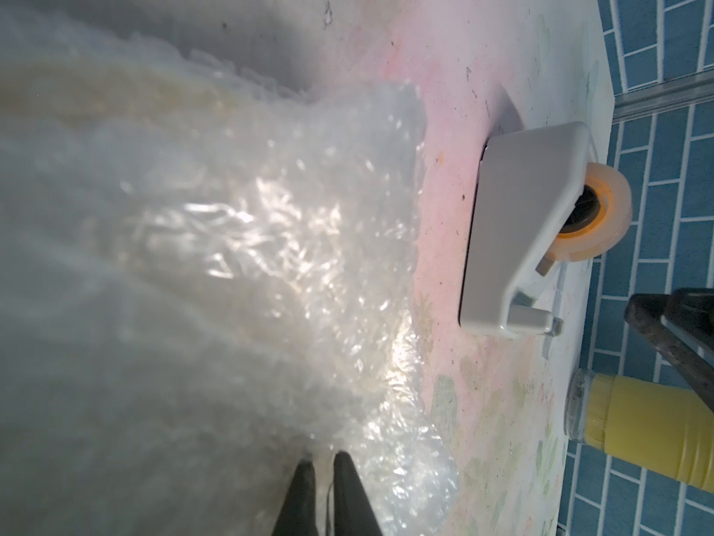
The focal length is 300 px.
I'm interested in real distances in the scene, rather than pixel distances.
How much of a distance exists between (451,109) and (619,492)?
27.88 inches

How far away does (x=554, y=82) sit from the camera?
0.285 metres

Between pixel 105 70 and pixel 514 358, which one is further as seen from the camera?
pixel 514 358

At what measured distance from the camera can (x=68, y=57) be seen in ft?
0.173

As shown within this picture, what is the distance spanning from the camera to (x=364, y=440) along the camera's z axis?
0.407 feet

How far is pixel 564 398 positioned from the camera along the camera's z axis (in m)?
0.459

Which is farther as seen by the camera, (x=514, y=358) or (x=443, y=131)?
(x=514, y=358)

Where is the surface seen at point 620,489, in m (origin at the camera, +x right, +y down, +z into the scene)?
(0.449, 0.356, 0.549)

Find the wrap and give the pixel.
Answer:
(276, 232)

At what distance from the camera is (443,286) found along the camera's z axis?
17.1 centimetres

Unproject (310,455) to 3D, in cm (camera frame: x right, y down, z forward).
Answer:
(-1.6, 6.0, 9.9)

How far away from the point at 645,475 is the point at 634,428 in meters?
0.179

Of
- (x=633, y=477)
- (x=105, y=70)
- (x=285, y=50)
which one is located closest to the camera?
(x=105, y=70)

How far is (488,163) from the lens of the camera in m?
0.189

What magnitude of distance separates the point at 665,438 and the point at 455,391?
42.4cm

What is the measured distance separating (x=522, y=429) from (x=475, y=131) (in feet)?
0.923

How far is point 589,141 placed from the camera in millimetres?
172

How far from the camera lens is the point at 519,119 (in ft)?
0.760
